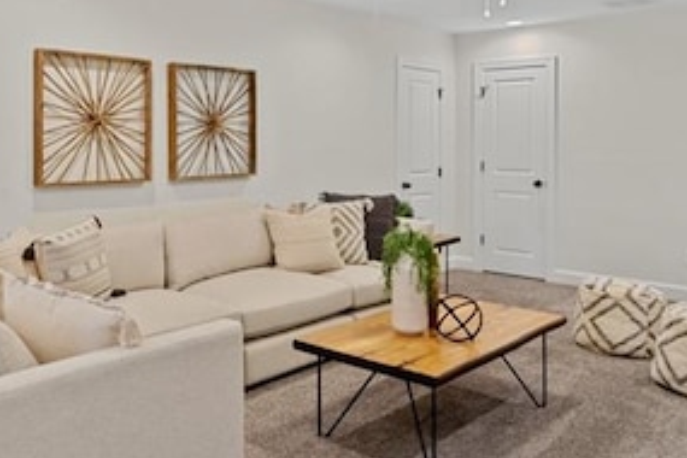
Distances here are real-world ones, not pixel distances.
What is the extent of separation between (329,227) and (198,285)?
1067mm

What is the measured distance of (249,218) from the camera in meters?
4.59

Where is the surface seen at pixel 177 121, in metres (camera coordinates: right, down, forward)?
(-1.11, -0.72, 4.39)

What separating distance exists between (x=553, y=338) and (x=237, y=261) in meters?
2.15

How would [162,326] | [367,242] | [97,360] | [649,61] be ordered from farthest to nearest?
[649,61]
[367,242]
[162,326]
[97,360]

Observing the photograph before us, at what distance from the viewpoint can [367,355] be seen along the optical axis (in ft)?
9.79

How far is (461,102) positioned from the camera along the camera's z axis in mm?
7166

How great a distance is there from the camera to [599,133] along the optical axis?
20.9ft

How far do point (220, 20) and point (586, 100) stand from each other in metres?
3.45

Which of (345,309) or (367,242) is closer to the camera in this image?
(345,309)

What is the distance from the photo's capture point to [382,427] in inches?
130

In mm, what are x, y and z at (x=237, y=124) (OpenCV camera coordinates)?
(-778, -762, 4832)

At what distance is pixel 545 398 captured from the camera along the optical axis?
3.74 m

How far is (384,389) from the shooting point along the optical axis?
3.77m

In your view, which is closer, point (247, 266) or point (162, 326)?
point (162, 326)

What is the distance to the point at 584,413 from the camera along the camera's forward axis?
3.64 meters

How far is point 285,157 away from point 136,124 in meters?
1.43

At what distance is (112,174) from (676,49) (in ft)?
15.2

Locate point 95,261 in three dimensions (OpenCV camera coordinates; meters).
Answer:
(-1.29, 0.17, 3.42)

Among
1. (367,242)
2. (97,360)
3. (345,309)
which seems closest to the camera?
(97,360)

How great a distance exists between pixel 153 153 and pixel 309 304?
55.4 inches

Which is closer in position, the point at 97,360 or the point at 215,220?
the point at 97,360

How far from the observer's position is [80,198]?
3885mm
